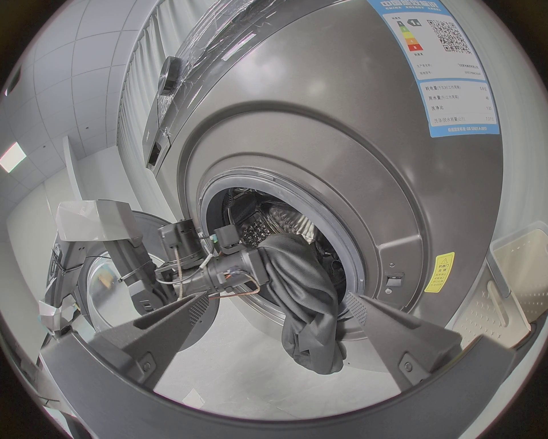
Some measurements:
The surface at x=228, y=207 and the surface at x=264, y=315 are 31.6 cm apart.
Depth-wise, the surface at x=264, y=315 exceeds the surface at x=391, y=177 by 29.1 cm.
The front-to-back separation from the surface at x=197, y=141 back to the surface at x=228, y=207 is 13.9 cm.
